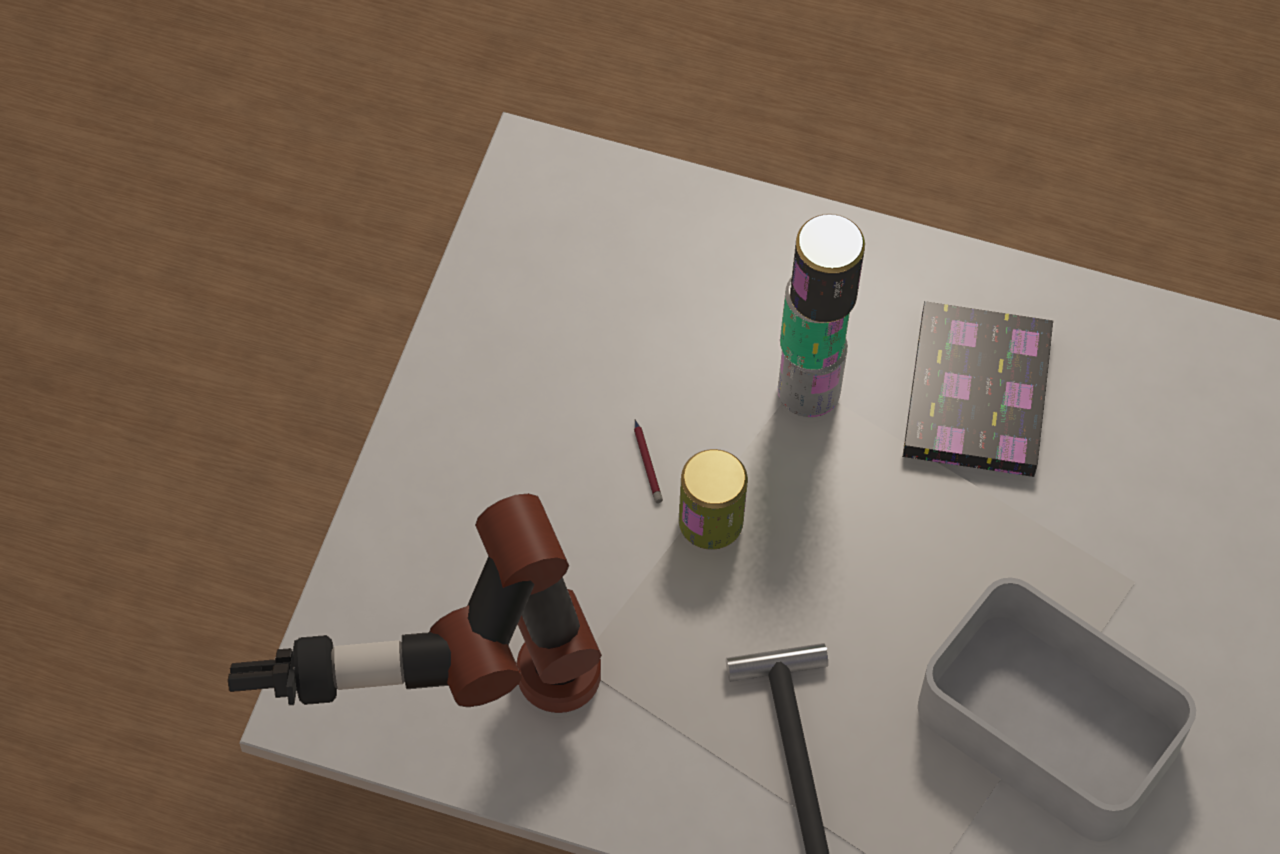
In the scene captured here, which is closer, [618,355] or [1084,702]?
[1084,702]

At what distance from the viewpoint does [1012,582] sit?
2972mm

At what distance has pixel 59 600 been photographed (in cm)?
408.3

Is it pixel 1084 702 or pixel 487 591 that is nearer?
pixel 487 591

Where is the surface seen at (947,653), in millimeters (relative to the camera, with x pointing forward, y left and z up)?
(2958, -333, -245)

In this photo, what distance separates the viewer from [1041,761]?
287.1 cm

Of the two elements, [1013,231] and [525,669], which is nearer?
[525,669]

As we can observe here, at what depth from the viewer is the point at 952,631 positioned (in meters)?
2.943

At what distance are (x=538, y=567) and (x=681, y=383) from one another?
1.904ft

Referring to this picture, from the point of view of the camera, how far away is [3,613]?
4071mm

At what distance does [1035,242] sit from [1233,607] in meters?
1.445

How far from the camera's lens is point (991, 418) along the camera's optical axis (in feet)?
10.311

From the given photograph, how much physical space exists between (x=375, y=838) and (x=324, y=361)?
800mm

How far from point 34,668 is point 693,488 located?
4.696 ft

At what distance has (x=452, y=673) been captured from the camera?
2.671 m

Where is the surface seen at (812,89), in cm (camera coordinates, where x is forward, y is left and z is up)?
(456.0, -28.8, 56.4)

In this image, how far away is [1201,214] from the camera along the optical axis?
14.597 ft
